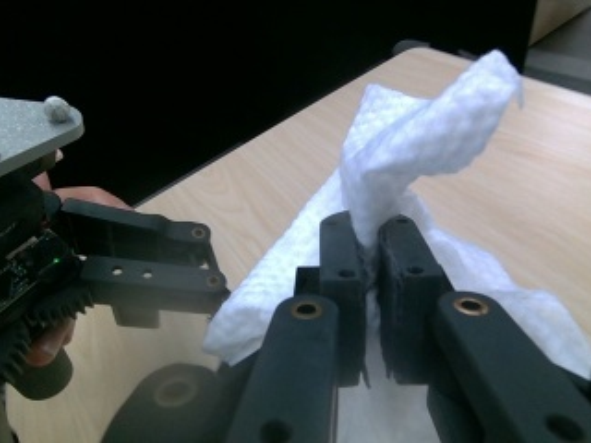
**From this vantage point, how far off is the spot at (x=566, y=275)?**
0.260 metres, roughly.

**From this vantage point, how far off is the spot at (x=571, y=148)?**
0.335 metres, roughly.

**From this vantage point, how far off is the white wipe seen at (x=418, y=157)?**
0.088 metres, roughly.

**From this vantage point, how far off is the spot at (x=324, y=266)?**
0.081 metres, roughly.

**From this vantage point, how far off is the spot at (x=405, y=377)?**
0.078 metres, roughly.

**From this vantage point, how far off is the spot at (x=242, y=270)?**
0.357 metres, roughly.

